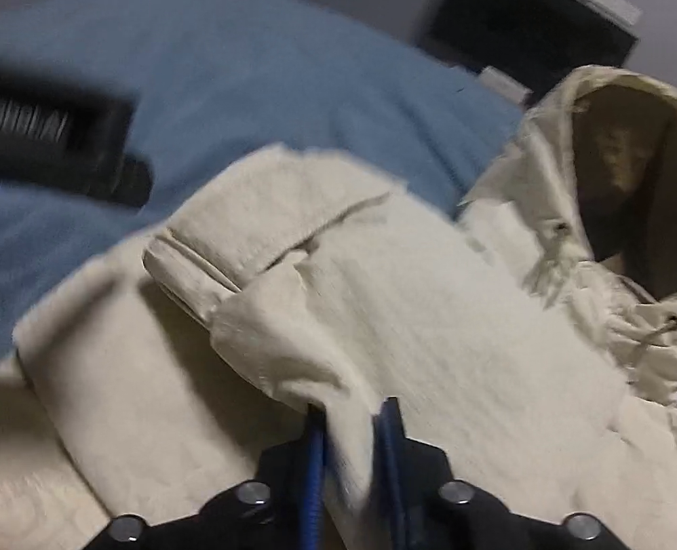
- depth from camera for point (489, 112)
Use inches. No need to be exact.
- The camera is 27 inches from point (489, 112).
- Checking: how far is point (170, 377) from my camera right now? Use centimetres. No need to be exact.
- Point (170, 377) sits about 14 centimetres away.
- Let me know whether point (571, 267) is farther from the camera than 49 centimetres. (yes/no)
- No
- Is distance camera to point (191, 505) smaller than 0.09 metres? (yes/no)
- No
